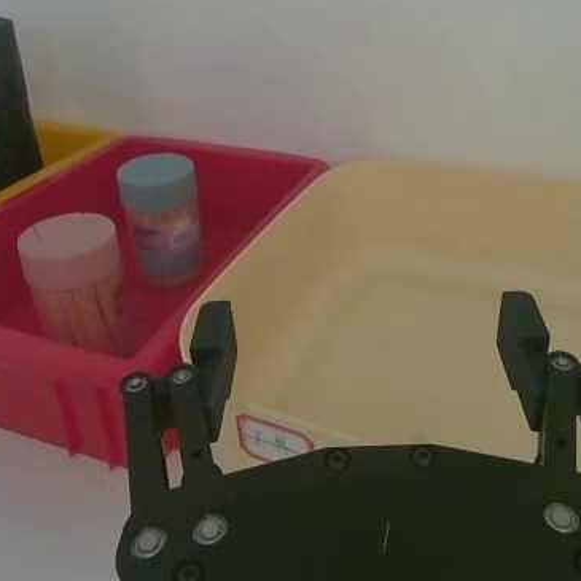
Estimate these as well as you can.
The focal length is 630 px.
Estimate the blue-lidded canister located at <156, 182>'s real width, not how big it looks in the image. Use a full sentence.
The blue-lidded canister located at <156, 182> is approximately 0.045 m in width.
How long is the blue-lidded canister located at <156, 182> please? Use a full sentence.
Physically, the blue-lidded canister located at <156, 182> is about 0.087 m in length.
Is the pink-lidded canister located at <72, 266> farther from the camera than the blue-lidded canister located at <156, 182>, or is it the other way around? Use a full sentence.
Looking at the pink-lidded canister located at <72, 266> and the blue-lidded canister located at <156, 182>, the one further back is the blue-lidded canister.
